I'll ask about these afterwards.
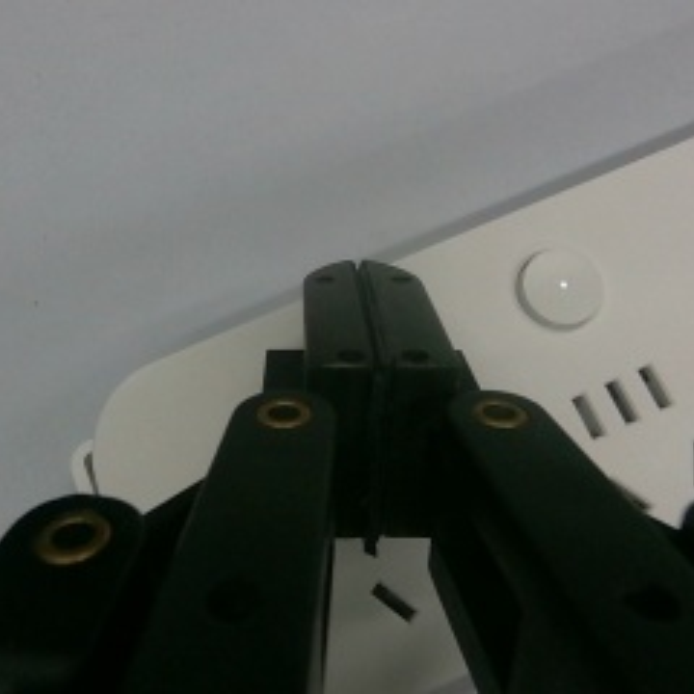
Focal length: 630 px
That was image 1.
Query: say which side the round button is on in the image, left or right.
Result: Right
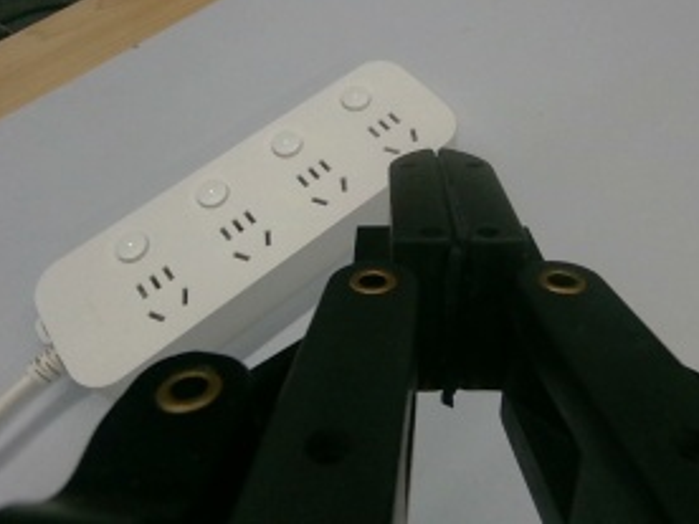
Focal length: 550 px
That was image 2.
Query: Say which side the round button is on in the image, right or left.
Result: Left
